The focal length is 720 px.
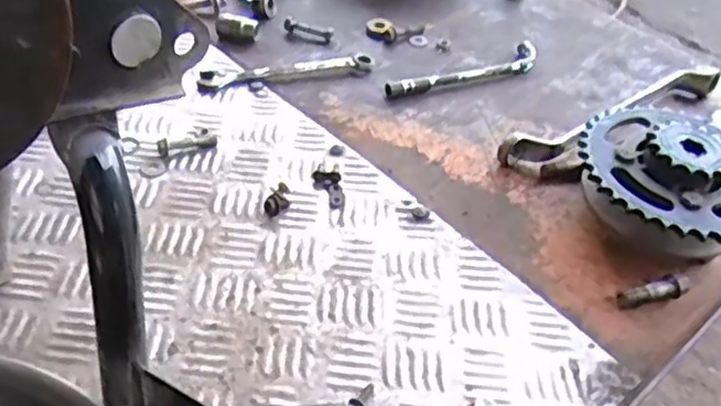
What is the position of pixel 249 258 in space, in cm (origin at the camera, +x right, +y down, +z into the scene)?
(-7.6, 3.8, 49.2)

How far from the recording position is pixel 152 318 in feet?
1.479

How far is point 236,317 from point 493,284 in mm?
174

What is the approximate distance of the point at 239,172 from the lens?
55.8 cm

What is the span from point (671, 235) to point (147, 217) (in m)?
0.361

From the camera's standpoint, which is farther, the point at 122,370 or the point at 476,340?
the point at 476,340

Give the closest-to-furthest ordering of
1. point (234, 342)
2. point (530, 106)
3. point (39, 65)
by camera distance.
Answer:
point (39, 65) < point (234, 342) < point (530, 106)

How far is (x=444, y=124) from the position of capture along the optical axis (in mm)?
623

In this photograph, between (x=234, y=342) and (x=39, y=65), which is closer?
(x=39, y=65)

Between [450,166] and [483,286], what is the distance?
5.02 inches

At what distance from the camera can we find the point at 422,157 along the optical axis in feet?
1.918

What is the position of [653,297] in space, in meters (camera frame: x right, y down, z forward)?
(0.201, 0.065, 0.491)

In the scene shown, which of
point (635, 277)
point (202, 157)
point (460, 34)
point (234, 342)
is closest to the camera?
point (234, 342)

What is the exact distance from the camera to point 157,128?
0.583 meters

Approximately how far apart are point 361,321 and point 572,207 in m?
0.197

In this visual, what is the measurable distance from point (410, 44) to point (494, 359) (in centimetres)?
36.0

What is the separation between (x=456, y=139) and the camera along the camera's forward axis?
608 mm

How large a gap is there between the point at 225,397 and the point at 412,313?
5.19 inches

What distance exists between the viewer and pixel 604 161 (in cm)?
50.9

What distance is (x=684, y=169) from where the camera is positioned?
0.497 metres

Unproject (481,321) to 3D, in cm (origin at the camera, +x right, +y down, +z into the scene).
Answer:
(7.9, 7.8, 47.0)

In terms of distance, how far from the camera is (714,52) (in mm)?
1667

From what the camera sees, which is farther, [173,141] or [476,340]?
[173,141]
